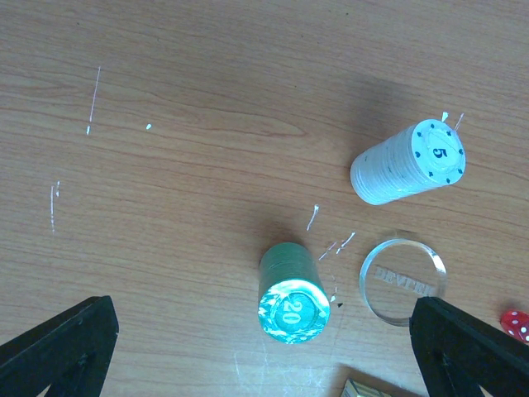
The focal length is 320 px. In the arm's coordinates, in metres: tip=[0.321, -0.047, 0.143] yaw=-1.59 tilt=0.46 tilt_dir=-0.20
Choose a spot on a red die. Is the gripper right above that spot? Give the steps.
Red die: at (515, 320)
Spot straight below the gripper: (246, 253)
Gap right in the picture ≈ 0.192 m
Gap up in the picture ≈ -0.049 m
Picture right, in the arm's axes = (cos(yaw), sin(yaw)) = (cos(-1.59), sin(-1.59)) = (-0.019, -1.000)
Picture up, in the arm's axes = (-sin(yaw), cos(yaw)) = (1.000, -0.019)
Move = gap right × picture right + gap up × picture up = 0.192 × (-0.019, -1.000) + (-0.049) × (1.000, -0.019) = (-0.053, -0.191) m
New position = tip + move = (0.321, -0.047) + (-0.053, -0.191) = (0.268, -0.238) m
Length of the move = √((-0.053)² + (-0.191)²) = 0.198 m
Lined up (within 0.02 m)? 0.198 ≥ 0.02, so no
